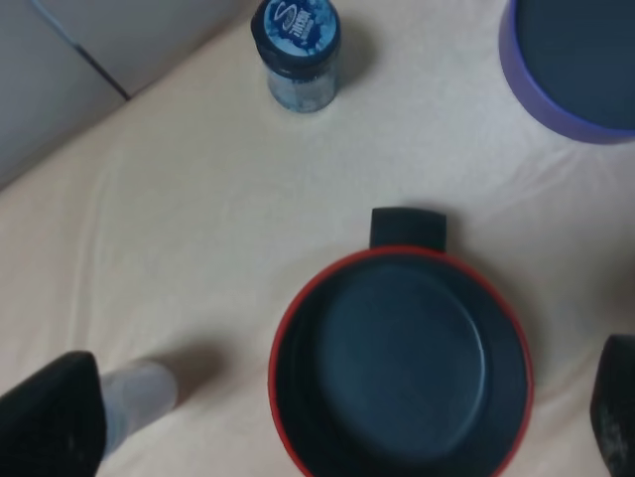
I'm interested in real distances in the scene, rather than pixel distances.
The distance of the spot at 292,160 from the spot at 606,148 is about 21.6 centimetres.
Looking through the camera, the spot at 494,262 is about 41.1 centimetres away.
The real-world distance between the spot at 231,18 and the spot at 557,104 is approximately 22.8 centimetres.
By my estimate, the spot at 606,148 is 41.9 centimetres from the camera.
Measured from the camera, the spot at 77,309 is 40.8 centimetres away.
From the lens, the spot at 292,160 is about 41.9 centimetres away.
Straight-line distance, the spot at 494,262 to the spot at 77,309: 28.3 centimetres.
